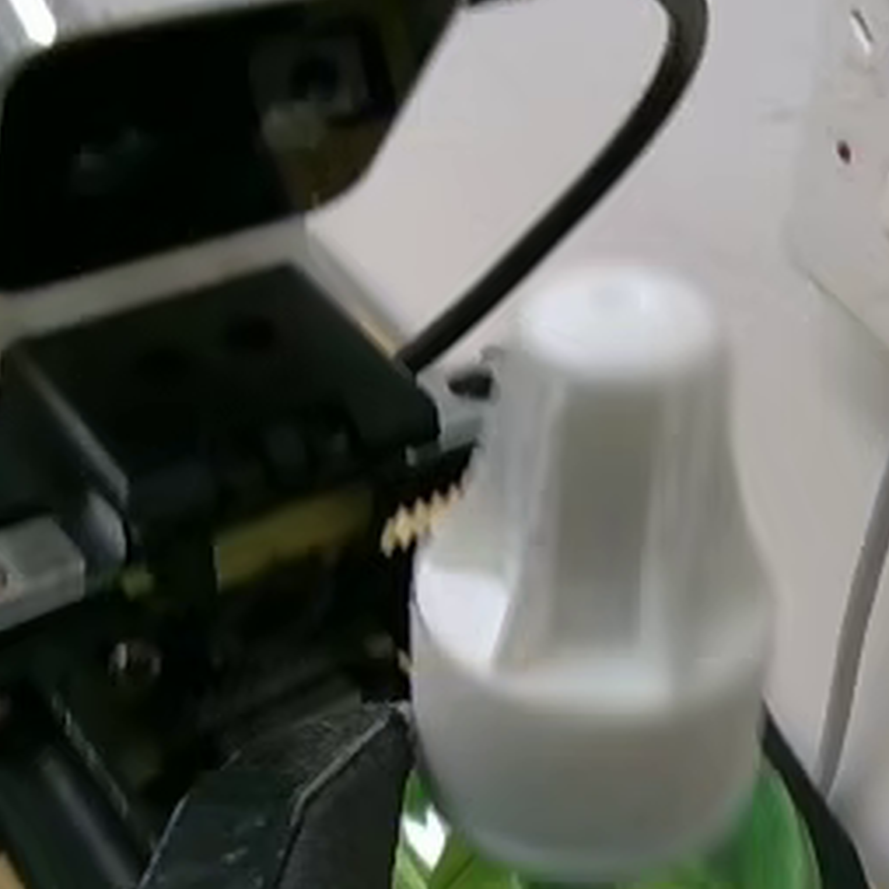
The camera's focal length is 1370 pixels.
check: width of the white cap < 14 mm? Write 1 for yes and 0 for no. 0
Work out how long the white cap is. 48 mm
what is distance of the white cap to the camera 94 mm
